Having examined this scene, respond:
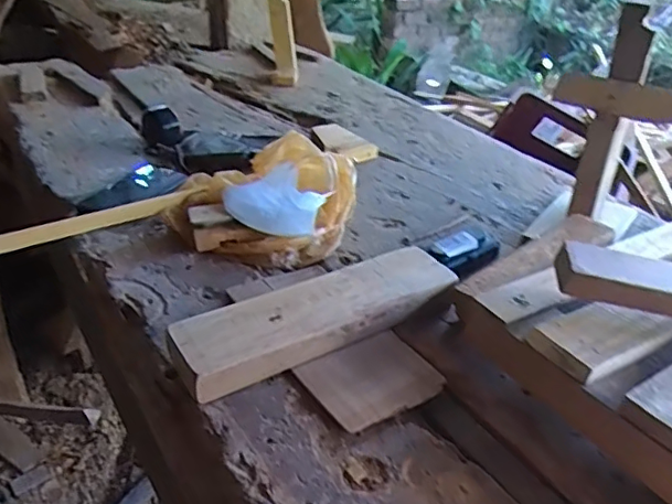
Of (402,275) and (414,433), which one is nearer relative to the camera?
(414,433)

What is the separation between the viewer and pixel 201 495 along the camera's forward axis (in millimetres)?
482

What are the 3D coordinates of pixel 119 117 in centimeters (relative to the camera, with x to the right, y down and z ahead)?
(-39.2, -24.4, 111.7)

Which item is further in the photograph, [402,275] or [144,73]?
[144,73]

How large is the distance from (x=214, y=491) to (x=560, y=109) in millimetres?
1231

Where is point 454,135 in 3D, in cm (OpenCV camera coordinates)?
(19.6, -19.4, 102.4)

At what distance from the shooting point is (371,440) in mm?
496

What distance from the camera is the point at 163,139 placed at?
0.956 m

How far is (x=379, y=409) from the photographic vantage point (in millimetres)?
520

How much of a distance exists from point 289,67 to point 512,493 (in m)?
0.995

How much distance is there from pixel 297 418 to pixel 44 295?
1056mm

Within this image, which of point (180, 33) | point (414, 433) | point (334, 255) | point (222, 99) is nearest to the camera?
point (414, 433)

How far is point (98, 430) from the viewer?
130.3cm

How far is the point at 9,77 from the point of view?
1.308 metres

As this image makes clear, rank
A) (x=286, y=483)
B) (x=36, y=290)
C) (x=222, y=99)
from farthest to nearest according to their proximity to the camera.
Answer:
(x=36, y=290)
(x=222, y=99)
(x=286, y=483)

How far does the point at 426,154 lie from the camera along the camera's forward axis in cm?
95.3

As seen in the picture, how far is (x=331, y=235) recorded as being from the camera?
74.1 cm

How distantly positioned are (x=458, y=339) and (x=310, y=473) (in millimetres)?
206

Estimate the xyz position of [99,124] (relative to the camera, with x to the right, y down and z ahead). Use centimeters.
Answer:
(-41.7, -22.6, 108.7)

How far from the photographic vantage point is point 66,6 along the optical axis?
1.975 metres

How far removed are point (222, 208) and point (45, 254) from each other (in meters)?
0.721

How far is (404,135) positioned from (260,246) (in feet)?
1.299

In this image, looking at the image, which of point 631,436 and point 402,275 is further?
point 402,275
